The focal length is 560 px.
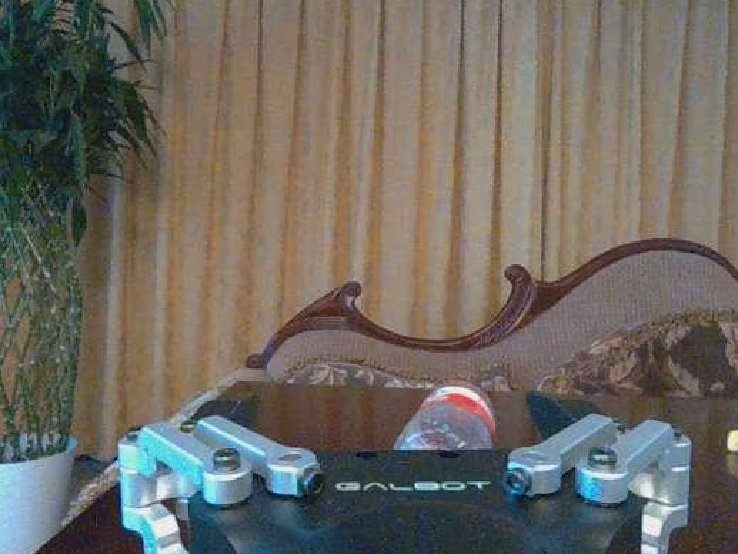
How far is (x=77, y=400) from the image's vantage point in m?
2.438

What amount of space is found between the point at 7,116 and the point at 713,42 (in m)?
2.749

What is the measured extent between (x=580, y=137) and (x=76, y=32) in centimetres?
199.4

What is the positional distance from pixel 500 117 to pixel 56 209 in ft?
5.725

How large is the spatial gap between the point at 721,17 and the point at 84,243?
2.950 meters

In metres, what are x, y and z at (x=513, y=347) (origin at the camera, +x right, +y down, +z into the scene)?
(0.483, 0.236, 1.886)

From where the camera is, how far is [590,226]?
246.0 cm

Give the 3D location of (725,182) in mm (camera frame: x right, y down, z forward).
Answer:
(1562, -416, 2443)

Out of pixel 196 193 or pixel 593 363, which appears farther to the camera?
pixel 196 193

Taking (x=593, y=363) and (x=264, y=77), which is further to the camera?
(x=264, y=77)

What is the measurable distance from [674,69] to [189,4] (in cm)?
214.0

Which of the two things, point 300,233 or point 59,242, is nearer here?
point 59,242

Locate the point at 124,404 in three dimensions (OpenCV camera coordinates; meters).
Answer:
(-1.073, 0.562, 2.467)

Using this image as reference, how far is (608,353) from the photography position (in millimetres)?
1666

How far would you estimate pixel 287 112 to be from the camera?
2.436 metres

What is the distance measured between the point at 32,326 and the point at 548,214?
2.032 m

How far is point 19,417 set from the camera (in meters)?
1.859

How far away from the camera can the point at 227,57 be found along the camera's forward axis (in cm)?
243.0

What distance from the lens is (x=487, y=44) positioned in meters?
2.410

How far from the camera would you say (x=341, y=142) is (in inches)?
95.83

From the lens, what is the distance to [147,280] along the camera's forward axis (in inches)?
96.45
